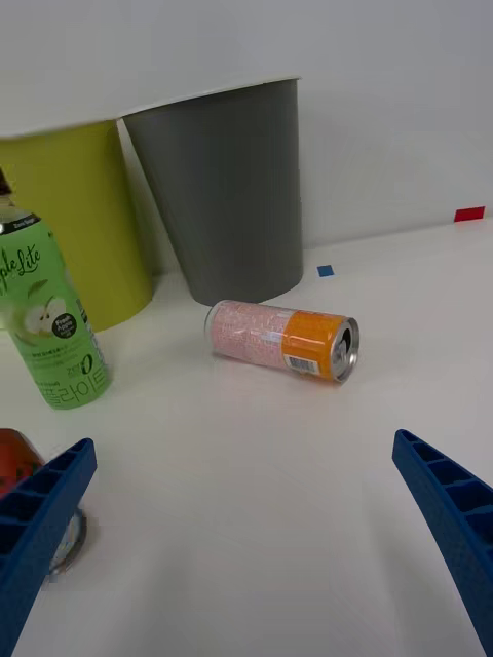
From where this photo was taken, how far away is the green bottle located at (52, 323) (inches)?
13.1

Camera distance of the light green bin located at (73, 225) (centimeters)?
43.8

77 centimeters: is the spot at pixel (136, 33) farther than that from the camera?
nope

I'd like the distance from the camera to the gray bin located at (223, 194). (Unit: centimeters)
42.0

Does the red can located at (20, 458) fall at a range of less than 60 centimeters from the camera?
yep

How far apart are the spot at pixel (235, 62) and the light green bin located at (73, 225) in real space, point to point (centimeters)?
28.6

